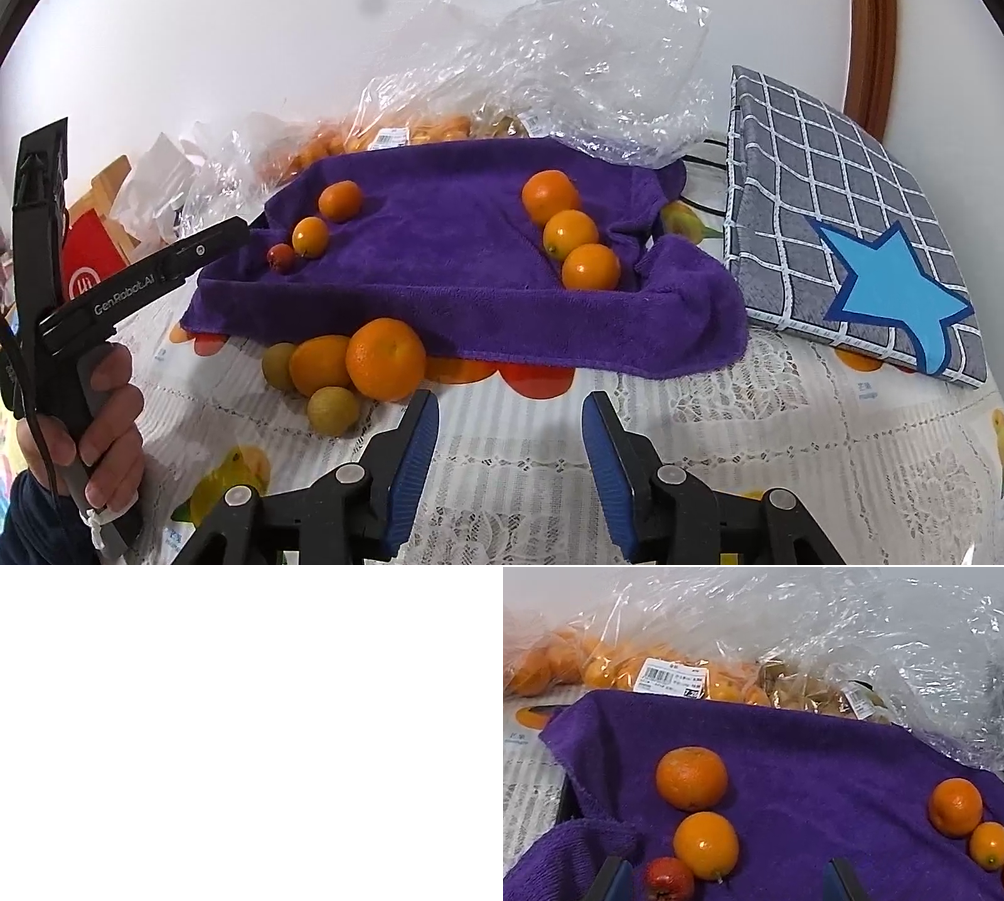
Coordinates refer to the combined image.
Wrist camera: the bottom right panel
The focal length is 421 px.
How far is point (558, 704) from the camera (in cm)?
33.6
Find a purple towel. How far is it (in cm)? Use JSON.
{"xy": [802, 777], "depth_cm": 30.4}
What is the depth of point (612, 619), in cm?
35.7
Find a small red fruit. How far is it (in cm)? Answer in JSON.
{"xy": [669, 883], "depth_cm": 17.4}
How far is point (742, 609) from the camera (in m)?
0.390
